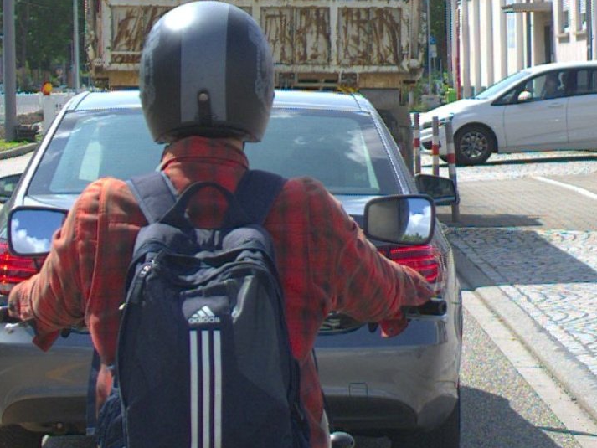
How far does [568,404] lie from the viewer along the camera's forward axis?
1345cm

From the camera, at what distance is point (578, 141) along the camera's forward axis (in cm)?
4626

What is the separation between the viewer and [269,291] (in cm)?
468

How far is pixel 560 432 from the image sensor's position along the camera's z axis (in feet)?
40.9

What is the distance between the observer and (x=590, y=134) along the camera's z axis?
152 ft

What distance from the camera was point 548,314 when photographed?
17982 mm

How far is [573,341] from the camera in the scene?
53.1 feet

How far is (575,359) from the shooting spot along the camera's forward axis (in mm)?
15252
